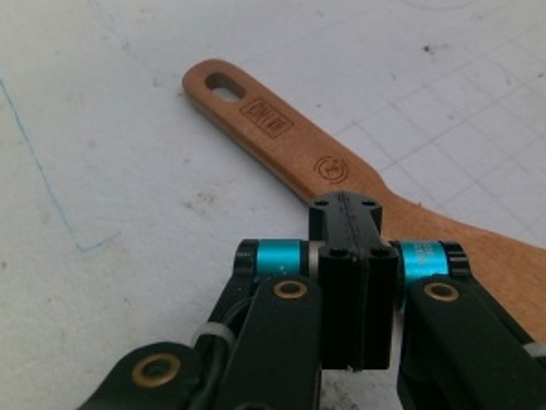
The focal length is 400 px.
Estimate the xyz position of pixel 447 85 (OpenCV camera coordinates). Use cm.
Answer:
(7.8, -5.3, 17.1)

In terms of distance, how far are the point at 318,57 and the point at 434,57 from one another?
0.054m

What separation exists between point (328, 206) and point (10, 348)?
0.100 metres

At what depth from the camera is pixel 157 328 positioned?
120 mm

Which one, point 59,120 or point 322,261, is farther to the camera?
point 59,120

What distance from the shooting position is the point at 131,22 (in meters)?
0.200

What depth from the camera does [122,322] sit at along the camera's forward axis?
4.76 inches

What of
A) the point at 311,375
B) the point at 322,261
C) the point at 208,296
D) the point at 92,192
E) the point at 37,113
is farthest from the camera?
the point at 37,113

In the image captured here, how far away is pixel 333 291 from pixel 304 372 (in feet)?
0.081

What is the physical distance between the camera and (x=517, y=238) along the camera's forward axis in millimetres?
131

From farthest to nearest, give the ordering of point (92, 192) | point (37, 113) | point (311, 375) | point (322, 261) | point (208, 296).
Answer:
point (37, 113) → point (92, 192) → point (208, 296) → point (322, 261) → point (311, 375)

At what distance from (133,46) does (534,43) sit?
193 mm

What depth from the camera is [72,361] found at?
116 mm

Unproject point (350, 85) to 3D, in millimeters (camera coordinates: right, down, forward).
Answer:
(34, -52, 173)

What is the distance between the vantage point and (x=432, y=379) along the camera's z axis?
0.062 metres

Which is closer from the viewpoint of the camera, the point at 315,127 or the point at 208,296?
the point at 208,296

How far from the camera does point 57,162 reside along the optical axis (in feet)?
0.506

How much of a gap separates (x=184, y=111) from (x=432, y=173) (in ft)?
0.334

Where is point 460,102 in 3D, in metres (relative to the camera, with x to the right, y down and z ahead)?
(0.081, -0.044, 0.166)

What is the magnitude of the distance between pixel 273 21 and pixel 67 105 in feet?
0.336

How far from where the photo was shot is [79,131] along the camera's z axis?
0.532 ft

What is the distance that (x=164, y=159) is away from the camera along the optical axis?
154 mm
